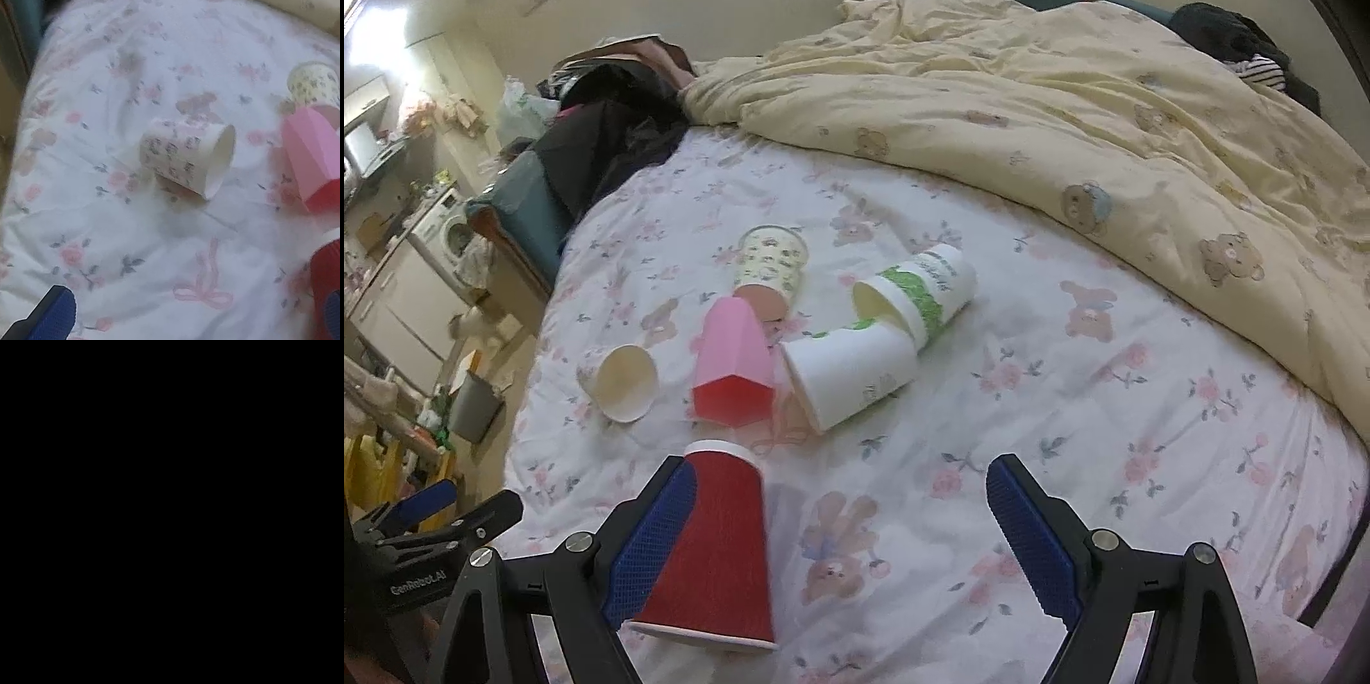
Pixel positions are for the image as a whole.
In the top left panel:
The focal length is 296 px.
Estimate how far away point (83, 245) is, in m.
0.249
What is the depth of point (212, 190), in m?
0.283
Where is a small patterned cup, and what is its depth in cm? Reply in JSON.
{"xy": [315, 87], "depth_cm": 30.0}
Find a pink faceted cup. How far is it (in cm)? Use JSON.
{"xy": [320, 159], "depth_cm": 24.7}
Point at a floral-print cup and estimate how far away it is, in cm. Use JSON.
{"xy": [186, 154], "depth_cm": 24.1}
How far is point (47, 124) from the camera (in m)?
0.306
